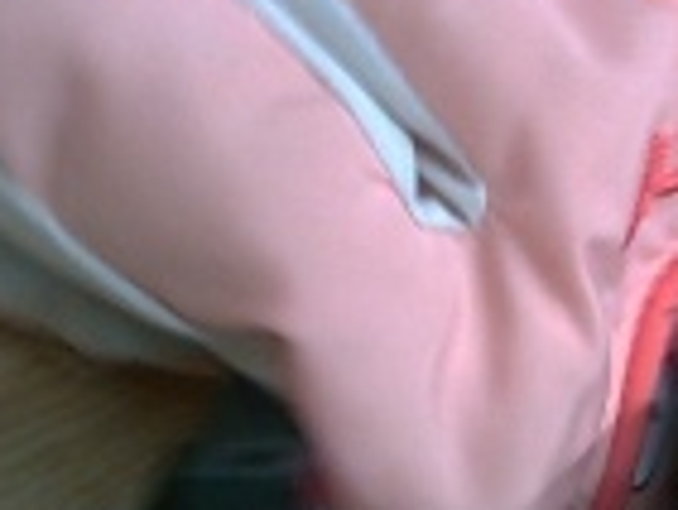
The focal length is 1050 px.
Q: How far is the pink fabric @ <372, 185> from the point at <290, 344>?
A: 14 millimetres.
Q: Please verify whether the lens is less than 40 millimetres from the pink fabric @ <372, 185>. Return a boolean.
A: False
Q: what depth is the point at <290, 344> at
A: 83 millimetres.
Q: Kindly provide the distance between the point at <526, 267> and the point at <88, 2>.
A: 40 millimetres.
